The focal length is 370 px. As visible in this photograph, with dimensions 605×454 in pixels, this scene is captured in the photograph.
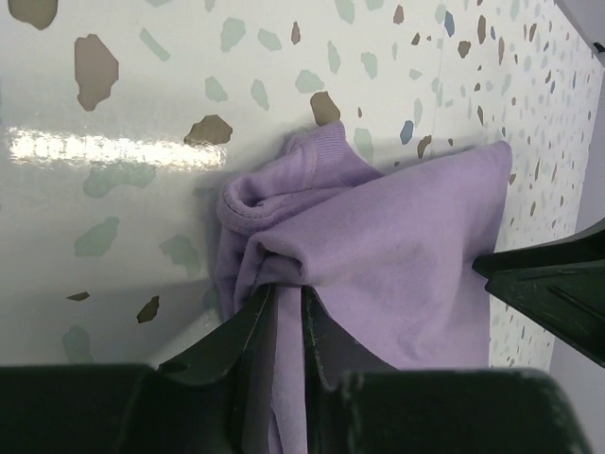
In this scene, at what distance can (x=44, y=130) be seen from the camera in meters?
0.101

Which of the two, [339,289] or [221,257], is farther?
[339,289]

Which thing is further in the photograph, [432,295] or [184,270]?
[432,295]

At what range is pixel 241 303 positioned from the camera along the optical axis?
0.479 ft

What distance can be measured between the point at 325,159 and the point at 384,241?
0.159 feet

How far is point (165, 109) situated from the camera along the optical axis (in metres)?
0.122

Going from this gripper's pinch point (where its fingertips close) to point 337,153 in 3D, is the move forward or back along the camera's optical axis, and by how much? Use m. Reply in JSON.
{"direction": "forward", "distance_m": 0.022}

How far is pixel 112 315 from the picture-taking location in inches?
4.77

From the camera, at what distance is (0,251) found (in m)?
0.098

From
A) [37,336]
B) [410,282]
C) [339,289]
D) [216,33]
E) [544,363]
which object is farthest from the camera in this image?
[544,363]

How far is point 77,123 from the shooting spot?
0.347 feet

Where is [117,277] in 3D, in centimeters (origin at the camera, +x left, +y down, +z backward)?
(6.3, 1.6, -12.0)

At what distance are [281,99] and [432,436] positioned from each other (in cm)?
14.5

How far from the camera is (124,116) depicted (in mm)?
114

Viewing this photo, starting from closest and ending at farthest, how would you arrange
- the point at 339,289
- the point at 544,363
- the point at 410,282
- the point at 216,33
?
the point at 216,33
the point at 339,289
the point at 410,282
the point at 544,363

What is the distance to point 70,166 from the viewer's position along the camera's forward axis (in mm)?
106

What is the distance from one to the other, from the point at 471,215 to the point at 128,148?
22.0 centimetres

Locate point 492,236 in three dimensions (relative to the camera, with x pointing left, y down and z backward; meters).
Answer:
(-0.144, 0.005, -0.287)

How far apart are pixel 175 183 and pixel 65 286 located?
4.6 centimetres

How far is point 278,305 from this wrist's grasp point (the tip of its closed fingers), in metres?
0.010

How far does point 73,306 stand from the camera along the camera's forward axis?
0.113 metres

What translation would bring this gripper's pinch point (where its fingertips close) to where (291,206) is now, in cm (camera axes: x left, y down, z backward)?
(-0.1, -3.4, -0.6)

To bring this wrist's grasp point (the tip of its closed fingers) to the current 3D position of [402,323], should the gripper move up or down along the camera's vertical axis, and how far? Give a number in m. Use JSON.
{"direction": "down", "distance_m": 0.031}

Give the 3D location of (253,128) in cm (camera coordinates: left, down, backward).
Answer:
(2.2, -4.1, -14.7)

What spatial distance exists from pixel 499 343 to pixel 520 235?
0.125m

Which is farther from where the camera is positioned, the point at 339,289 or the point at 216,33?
the point at 339,289

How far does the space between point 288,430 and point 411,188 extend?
5.18 inches
